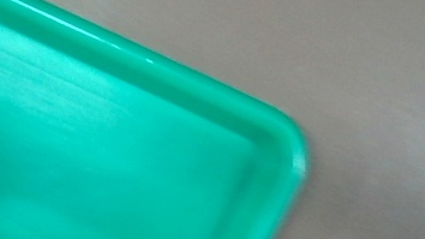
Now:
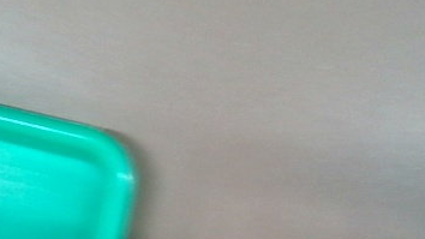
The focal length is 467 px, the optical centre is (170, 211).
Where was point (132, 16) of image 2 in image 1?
[336, 1]
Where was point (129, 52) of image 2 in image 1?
[322, 37]
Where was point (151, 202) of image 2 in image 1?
[303, 193]
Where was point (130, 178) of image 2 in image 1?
[302, 168]
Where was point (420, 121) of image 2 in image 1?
out of view
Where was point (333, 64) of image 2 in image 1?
out of view
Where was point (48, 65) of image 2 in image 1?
[235, 33]
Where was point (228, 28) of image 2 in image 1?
out of view
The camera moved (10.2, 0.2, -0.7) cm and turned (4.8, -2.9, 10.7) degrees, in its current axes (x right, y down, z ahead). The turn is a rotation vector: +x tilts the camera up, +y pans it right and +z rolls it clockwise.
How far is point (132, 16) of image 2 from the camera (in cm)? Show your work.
Same point in image 1: (336, 1)
Lens distortion: small
With the camera's turn undone = (336, 1) rotated by (-4.8, 2.9, -10.7) degrees = (319, 15)
Disparity in x = 319 - 132 = 187 px
Pixels from centre = 319 - 170 = 149 px
Depth = (focal length * move right - pixels from centre * move ahead) / disparity = (467 * 10.2 - 149 * (-0.7)) / 187 = (4763.4 - (-104.3)) / 187 = 4867.7 / 187 = 26.0 cm
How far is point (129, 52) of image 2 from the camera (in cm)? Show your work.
Same point in image 1: (322, 37)
Lens distortion: small
With the camera's turn undone = (322, 37) rotated by (-4.8, 2.9, -10.7) degrees = (312, 51)
Disparity in x = 312 - 129 = 183 px
Pixels from centre = 312 - 170 = 142 px
Depth = (focal length * move right - pixels from centre * move ahead) / disparity = (467 * 10.2 - 142 * (-0.7)) / 183 = (4763.4 - (-99.4)) / 183 = 4862.8 / 183 = 26.6 cm
